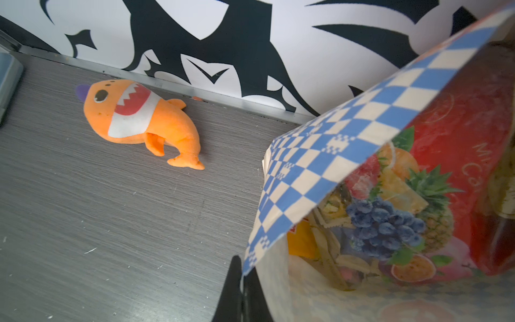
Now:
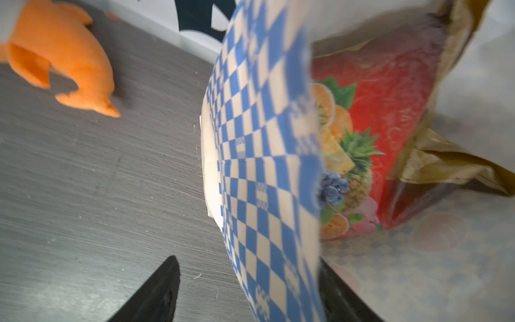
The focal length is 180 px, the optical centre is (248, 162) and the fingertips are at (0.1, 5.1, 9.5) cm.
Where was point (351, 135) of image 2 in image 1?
[418, 174]
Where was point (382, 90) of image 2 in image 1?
[447, 129]
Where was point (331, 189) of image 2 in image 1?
[405, 229]
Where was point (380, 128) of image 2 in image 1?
[452, 165]
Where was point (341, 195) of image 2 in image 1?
[418, 235]
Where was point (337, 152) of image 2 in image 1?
[405, 191]
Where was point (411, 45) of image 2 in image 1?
[475, 81]
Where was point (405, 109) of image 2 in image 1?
[480, 144]
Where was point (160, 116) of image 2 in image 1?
[231, 164]
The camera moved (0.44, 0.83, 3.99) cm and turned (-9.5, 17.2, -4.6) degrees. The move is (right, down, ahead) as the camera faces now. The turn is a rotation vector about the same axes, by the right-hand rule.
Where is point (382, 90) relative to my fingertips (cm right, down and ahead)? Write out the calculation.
Same point in image 1: (447, 129)
Lens distortion: small, but non-square pixels can throw off triangulation
Depth ≈ 14.6 cm
Right of the camera ≈ 10.9 cm
Down from the camera ≈ -5.4 cm
Offset = (right, down, depth) − fingertips = (10.9, -5.4, 14.6) − (0.1, 5.1, 9.5) = (10.8, -10.5, 5.1) cm
If I closed now, would that point be between the fingertips? no
